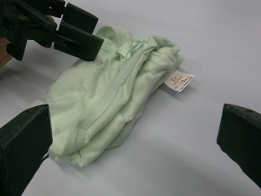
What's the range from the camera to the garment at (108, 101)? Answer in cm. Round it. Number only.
14
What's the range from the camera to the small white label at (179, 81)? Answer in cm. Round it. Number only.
17
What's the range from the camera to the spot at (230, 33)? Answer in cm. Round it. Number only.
20
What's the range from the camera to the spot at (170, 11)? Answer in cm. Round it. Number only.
24
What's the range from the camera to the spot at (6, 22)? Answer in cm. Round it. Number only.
14
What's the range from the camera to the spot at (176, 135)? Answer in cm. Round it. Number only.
14
